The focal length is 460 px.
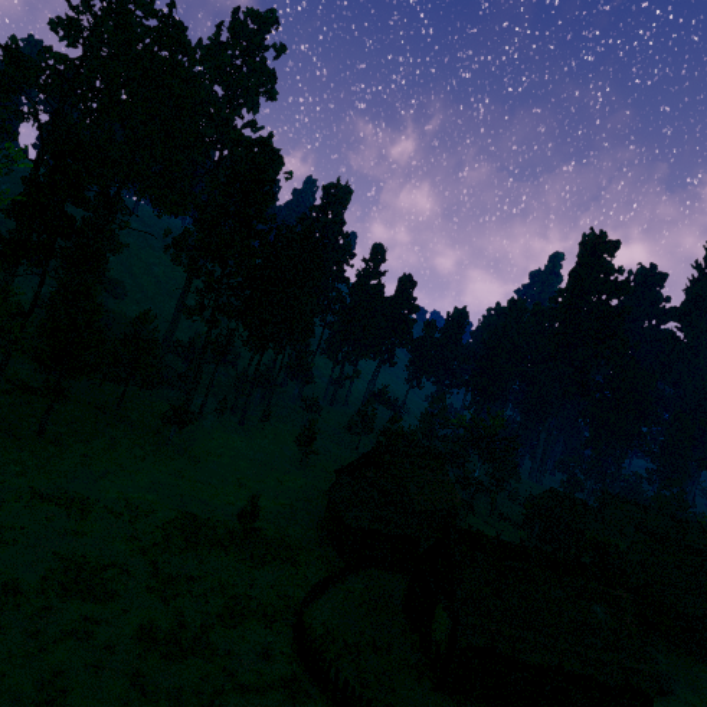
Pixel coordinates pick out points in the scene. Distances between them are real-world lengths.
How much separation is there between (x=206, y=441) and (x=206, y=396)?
755cm

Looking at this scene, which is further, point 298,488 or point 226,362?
point 226,362

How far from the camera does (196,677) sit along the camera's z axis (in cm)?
2013

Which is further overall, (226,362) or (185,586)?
(226,362)

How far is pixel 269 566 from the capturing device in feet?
106

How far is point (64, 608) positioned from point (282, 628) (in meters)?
11.1

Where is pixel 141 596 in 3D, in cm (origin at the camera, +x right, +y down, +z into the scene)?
(-1134, 1287, 2466)

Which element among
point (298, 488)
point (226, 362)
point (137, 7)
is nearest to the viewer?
point (298, 488)

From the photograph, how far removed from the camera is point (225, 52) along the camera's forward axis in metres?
60.9

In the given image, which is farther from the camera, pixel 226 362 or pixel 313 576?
pixel 226 362

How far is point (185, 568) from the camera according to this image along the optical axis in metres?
28.7

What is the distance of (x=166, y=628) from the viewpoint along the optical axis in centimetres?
2292

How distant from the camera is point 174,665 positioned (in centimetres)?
2065

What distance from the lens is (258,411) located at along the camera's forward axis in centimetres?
7610

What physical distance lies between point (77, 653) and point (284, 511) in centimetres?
2418

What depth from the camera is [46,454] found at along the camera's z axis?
3614cm

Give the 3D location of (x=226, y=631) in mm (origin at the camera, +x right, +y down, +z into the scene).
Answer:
(-6499, 13940, 23916)

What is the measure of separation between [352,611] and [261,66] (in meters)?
72.0

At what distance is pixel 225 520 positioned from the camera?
37094 mm

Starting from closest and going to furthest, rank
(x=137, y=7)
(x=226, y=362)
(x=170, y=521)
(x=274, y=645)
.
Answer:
(x=274, y=645) < (x=170, y=521) < (x=137, y=7) < (x=226, y=362)

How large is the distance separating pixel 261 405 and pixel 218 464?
3028 centimetres

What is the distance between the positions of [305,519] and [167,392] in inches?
1250

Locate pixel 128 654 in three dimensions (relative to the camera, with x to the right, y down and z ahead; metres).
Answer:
(-9.86, 13.05, 20.35)
